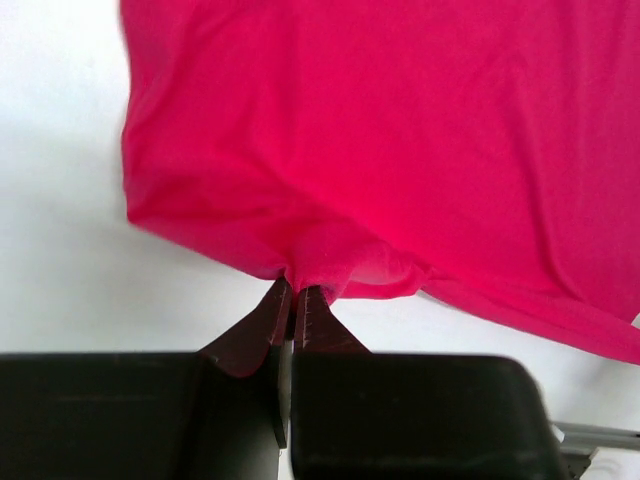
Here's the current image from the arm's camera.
How much more remote from the camera is the point at column 466, row 248 than the point at column 305, row 342, in inches? Tell me briefly. Something like 9.9 inches.
How do the point at column 575, row 372 and the point at column 321, row 45 compare, which is closer to the camera? Tell me briefly. The point at column 321, row 45 is closer to the camera.
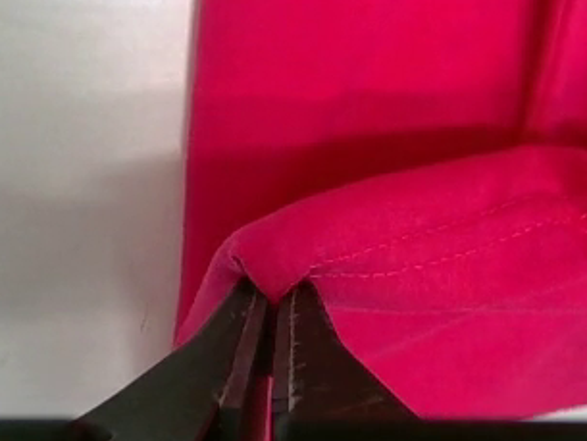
How much more remote from the camera is the point at column 576, row 147 than the point at column 24, row 149, in inches? Tell me briefly. Something like 2.2 inches.
How do the point at column 258, row 276 and the point at column 362, row 0 compare, which is closer to the camera? Tell me briefly. The point at column 258, row 276 is closer to the camera.
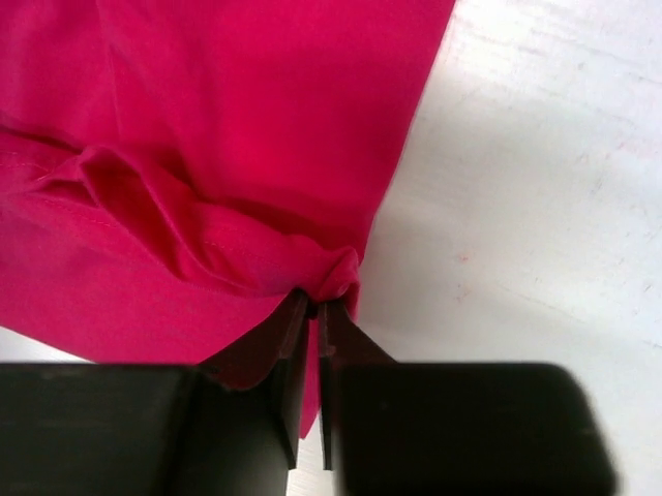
How much more remote from the camera is the point at column 400, row 321 than the point at column 291, row 319, in inches? Tell me briefly. Something like 3.5 inches.
How do the point at column 98, row 130 and the point at column 541, row 393 compare, which is closer to the camera? Tell me briefly. The point at column 541, row 393 is closer to the camera.
